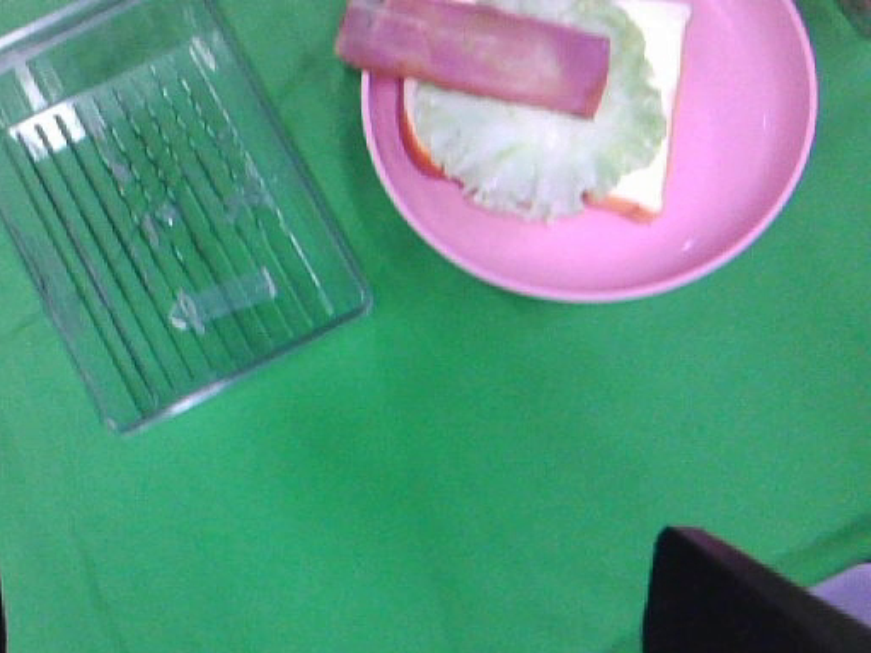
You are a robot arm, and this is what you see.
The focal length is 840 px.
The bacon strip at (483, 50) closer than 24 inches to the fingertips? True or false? true
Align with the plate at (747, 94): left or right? right
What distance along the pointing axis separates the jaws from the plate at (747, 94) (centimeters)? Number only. 33.3
